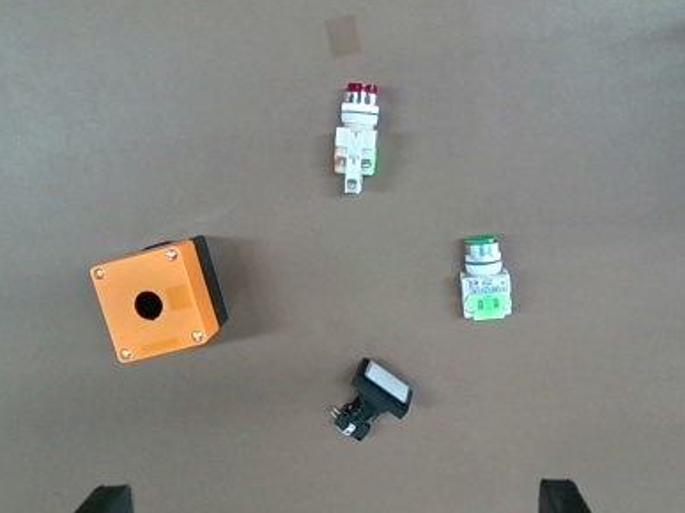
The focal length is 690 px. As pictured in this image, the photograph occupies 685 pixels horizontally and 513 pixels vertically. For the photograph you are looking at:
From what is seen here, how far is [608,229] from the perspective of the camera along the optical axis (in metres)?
0.537

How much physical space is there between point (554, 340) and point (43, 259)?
43.0cm

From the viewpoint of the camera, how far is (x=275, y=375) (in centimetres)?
58.5

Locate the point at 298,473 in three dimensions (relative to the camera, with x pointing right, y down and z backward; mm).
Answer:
(-37, 186, -598)

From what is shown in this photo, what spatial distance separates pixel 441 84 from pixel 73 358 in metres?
0.384

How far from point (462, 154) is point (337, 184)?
0.338 feet

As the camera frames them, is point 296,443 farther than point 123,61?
Yes

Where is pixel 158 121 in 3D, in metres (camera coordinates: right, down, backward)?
(-0.147, -0.109, -0.557)

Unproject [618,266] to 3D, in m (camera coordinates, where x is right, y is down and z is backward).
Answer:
(0.223, 0.008, -0.542)

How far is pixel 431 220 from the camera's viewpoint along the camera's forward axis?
550 millimetres

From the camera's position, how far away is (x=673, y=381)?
55.3cm

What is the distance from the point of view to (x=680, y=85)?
0.514 meters

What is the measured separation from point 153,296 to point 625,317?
0.374m

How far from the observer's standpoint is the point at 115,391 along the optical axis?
0.601 metres

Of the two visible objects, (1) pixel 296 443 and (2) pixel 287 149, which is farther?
(1) pixel 296 443

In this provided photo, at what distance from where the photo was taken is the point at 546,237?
0.543 metres

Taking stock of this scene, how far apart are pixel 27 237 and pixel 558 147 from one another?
1.446ft

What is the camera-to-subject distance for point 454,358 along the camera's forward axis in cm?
56.7

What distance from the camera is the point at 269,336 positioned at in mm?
579

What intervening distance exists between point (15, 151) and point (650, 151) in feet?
1.680

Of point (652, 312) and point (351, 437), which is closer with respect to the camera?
point (652, 312)
